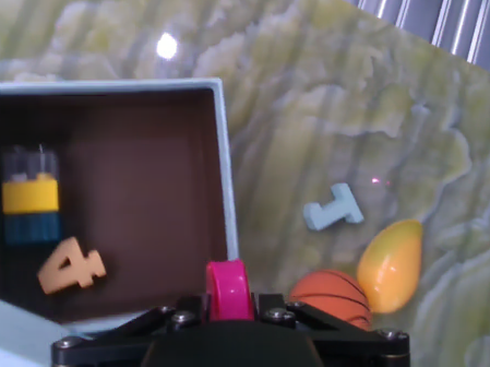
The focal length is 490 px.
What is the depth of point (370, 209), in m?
0.41
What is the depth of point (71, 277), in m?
0.33
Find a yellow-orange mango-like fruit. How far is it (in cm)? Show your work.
Pixel: (391, 261)
Edge pixels: (386, 312), (392, 224)
Size in pixels = sqrt((392 - 386)^2 + (312 - 224)^2) = 88 px
True size ≈ 6.9 cm
Distance from the camera = focal length * true size / size in pixels = 490 * 6.9 / 88 = 38.4 cm
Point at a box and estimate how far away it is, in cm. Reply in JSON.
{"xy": [133, 132], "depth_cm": 36.5}
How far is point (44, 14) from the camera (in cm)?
35.7
